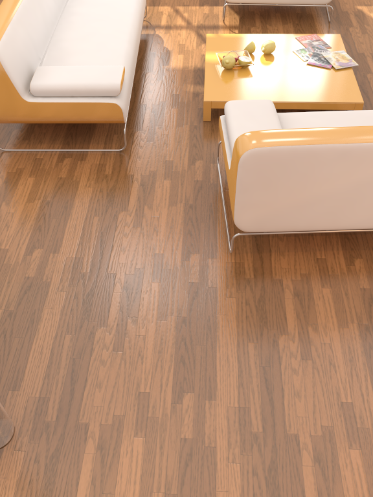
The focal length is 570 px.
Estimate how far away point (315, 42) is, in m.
4.20
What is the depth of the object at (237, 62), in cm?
398.2
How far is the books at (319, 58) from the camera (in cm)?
401.0
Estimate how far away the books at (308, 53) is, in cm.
408.6
